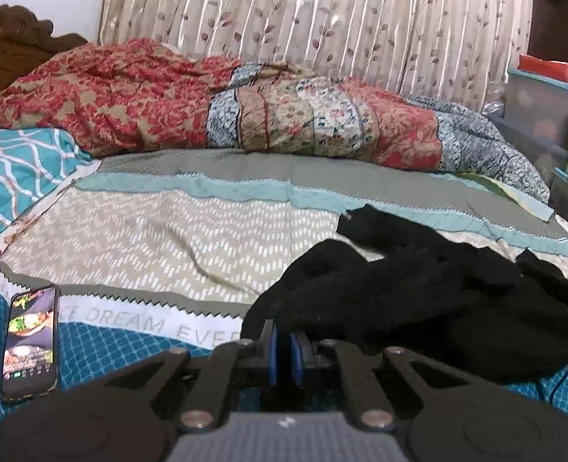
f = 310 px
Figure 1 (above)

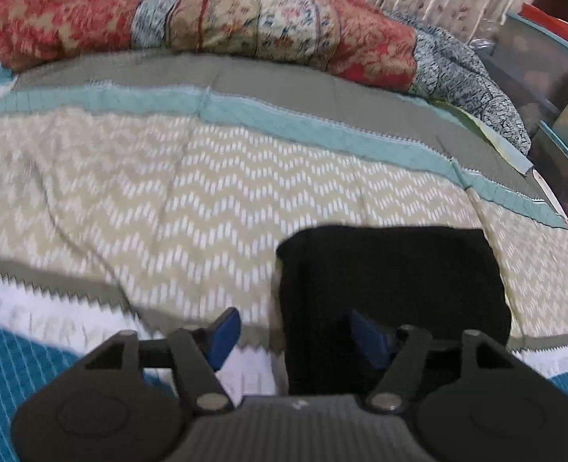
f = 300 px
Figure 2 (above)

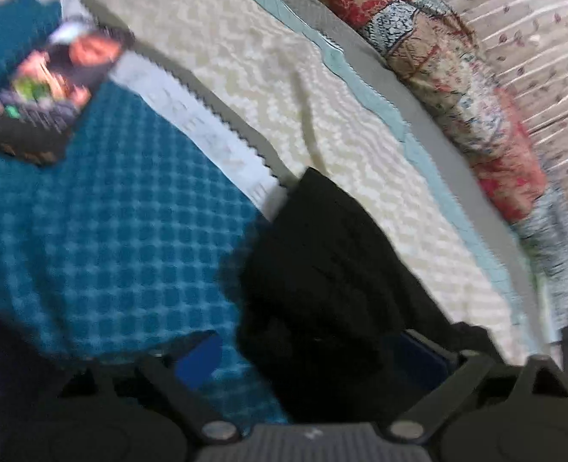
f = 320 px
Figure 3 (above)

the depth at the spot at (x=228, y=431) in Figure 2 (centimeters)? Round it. The depth is 5 cm.
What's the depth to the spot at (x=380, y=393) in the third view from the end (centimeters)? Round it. Its depth is about 6 cm.
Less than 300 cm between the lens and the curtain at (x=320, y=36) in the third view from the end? Yes
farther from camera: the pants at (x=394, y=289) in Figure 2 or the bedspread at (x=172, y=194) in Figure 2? It would be the bedspread.
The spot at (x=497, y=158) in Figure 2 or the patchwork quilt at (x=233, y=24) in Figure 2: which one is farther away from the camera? The spot at (x=497, y=158) in Figure 2 sits farther back.
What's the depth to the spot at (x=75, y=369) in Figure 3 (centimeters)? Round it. Somewhere near 8 cm.
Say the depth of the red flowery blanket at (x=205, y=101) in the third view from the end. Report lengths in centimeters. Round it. Roughly 77 cm.
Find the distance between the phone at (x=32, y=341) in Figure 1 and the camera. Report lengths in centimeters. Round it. It's about 22 cm away.
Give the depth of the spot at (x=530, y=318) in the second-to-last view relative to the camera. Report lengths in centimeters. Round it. Roughly 27 cm.
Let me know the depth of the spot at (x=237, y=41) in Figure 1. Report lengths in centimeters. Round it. The depth is 113 cm.
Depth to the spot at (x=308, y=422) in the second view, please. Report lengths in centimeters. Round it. Looks like 5 cm.
